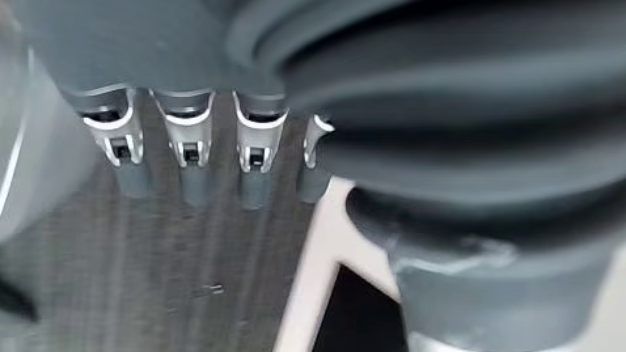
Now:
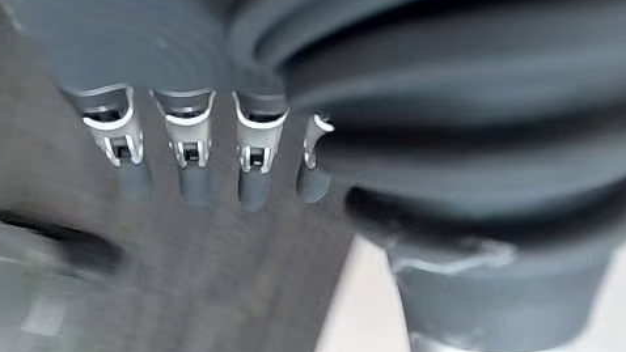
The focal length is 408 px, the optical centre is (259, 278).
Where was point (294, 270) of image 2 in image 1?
hidden
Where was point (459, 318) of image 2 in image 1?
on the gripper
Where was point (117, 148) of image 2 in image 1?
on the gripper
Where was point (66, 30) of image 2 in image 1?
on the gripper
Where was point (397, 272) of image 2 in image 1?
on the gripper
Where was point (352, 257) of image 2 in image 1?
hidden
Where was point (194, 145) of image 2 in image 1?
on the gripper
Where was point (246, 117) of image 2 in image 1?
on the gripper
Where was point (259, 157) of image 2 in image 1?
on the gripper
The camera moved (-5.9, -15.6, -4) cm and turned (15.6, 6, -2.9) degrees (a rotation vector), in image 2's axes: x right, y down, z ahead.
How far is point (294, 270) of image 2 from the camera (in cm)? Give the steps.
Match in image 1: hidden, so can't triangulate
Depth ~ 69.1 cm
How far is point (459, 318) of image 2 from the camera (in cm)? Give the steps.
Match in image 1: it moves with the camera, so can't triangulate
Depth ~ 6.3 cm
